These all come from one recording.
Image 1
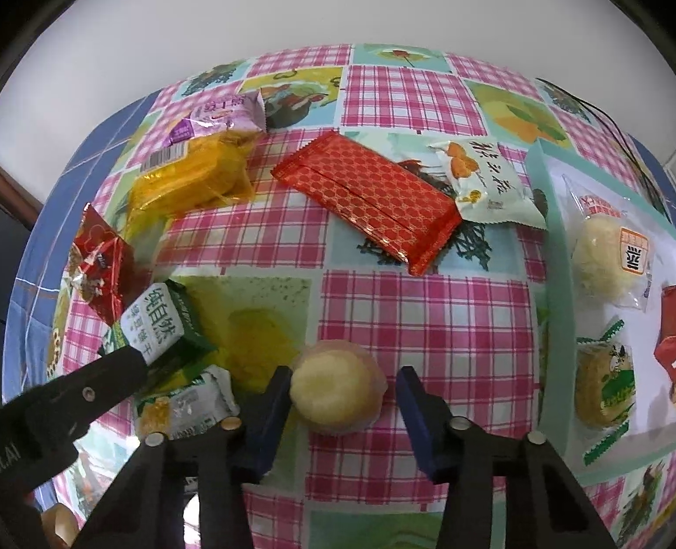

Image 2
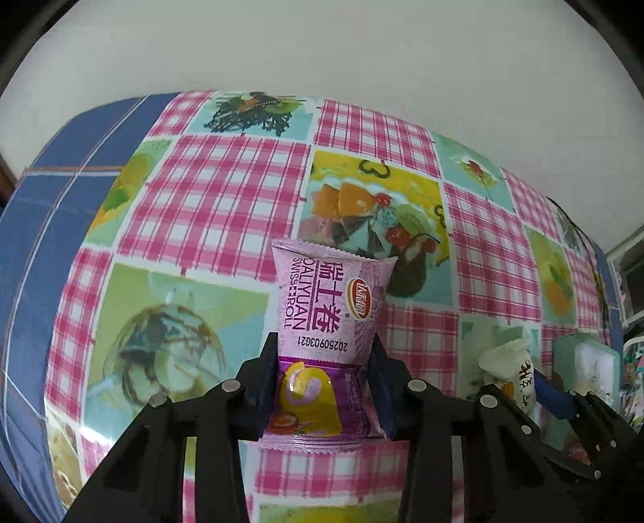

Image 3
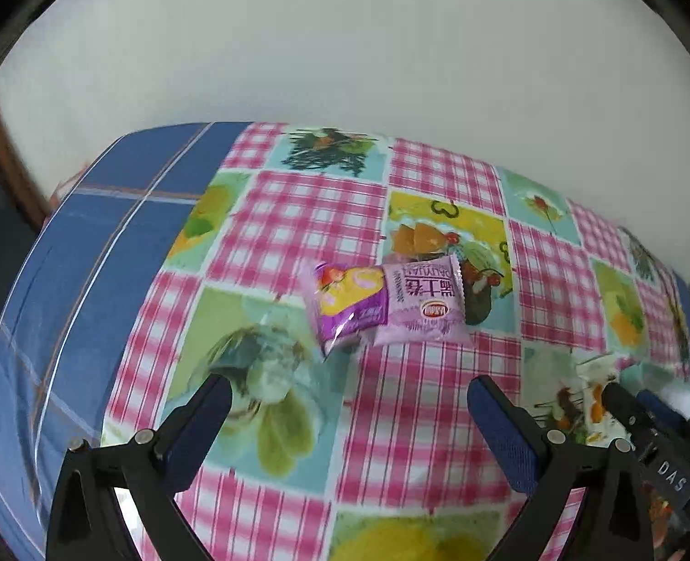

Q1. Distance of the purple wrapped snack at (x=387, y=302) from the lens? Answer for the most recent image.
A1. 15.0 cm

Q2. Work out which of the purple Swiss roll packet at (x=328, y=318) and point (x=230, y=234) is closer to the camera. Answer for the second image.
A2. the purple Swiss roll packet at (x=328, y=318)

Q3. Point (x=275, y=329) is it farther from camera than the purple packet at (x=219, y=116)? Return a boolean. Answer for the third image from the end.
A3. false

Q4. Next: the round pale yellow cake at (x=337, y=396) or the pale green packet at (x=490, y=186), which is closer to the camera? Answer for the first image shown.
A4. the round pale yellow cake

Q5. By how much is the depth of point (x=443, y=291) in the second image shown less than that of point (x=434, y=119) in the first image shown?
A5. 3.0 cm

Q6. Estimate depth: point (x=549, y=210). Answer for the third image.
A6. 25.8 cm

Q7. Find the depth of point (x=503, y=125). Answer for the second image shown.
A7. 20.0 cm

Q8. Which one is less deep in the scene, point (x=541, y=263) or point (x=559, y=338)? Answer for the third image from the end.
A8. point (x=559, y=338)

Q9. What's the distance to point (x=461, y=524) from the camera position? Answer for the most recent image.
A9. 11.5 cm

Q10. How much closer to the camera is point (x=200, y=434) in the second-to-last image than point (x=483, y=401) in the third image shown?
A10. 3.5 cm

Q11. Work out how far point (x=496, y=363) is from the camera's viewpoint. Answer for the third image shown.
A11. 17.2 cm

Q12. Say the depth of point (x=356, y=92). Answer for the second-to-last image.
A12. 21.0 cm

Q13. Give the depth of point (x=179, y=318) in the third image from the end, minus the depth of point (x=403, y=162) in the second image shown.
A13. -7.6 cm

